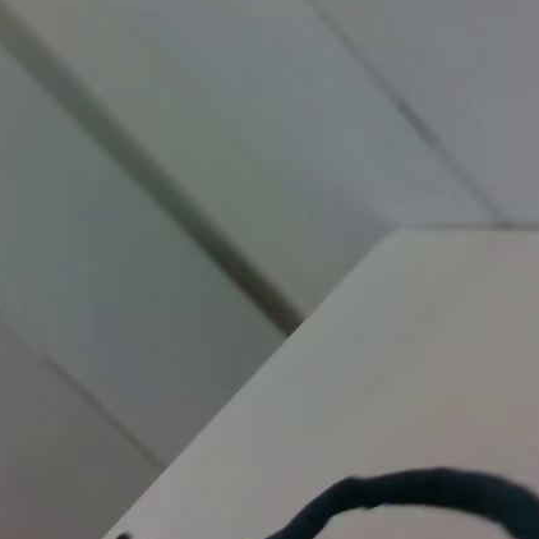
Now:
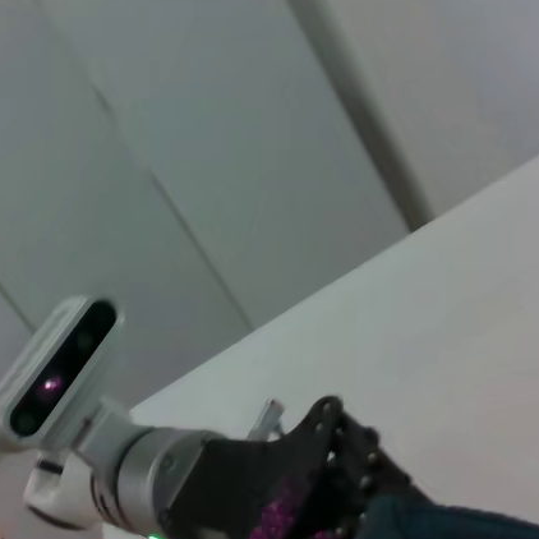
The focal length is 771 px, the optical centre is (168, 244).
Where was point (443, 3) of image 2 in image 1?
[253, 140]
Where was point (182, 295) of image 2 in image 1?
[100, 468]
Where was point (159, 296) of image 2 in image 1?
[76, 475]
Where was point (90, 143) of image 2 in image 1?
out of view
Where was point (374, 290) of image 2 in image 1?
[254, 412]
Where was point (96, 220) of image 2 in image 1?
out of view
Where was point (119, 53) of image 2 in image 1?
out of view
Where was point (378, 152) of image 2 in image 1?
[252, 282]
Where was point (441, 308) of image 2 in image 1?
[311, 414]
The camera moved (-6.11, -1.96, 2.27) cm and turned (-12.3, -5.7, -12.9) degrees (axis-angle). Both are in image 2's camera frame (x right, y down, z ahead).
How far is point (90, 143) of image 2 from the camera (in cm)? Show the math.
Match in image 1: out of view, so can't triangulate
Estimated depth ~ 137.9 cm
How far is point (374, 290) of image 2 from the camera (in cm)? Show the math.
Match in image 1: (254, 412)
Lens distortion: small
Corrected for the turn = (254, 412) rotated by (12.3, 5.7, 12.9) degrees = (308, 270)
Disparity in x = 308 - 374 = -66 px
Pixels from centre = 308 - 168 = 140 px
Depth = (focal length * move right - pixels from centre * move ahead) / disparity = (771 * (-6.11) - 140 * 2.27) / (-66) = (-4710.81 - 317.8) / (-66) = -5028.61 / (-66) = 76.2 cm
